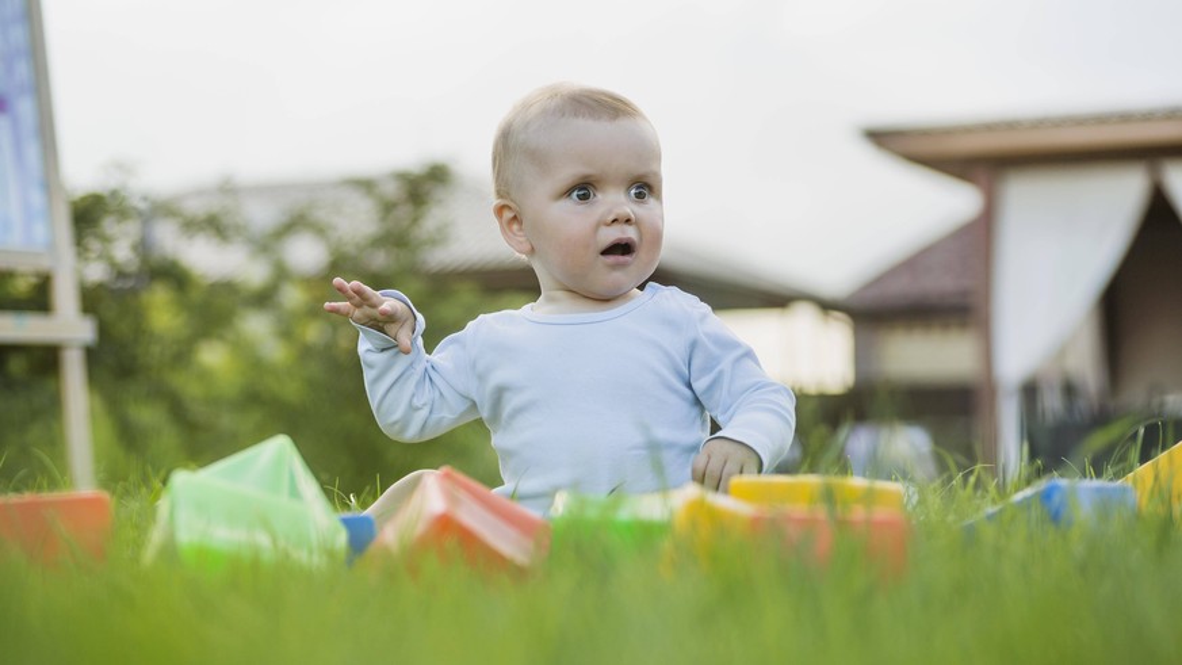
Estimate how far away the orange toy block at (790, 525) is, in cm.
155.1
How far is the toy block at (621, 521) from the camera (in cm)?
161.9
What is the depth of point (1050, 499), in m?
1.703
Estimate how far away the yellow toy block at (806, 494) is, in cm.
163.8
